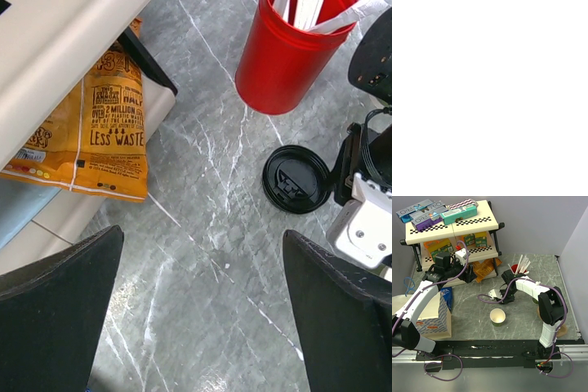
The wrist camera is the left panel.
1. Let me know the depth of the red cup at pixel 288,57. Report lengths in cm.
Approximately 35.2 cm
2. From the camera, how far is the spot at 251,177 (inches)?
Approximately 17.0 in
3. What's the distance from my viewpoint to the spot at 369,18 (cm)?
Approximately 53.3 cm
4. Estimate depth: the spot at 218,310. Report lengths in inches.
Approximately 15.0 in
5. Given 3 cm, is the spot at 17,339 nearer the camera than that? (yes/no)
No
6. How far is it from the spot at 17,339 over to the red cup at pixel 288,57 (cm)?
Approximately 36.6 cm
